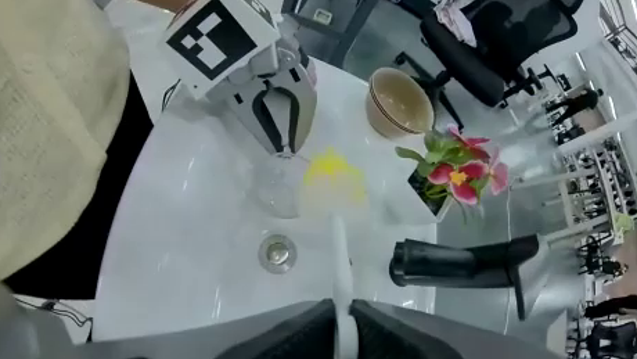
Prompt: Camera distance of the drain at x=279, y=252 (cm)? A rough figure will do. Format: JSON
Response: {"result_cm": 23}

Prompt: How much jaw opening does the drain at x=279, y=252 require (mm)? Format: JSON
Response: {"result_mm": 42}

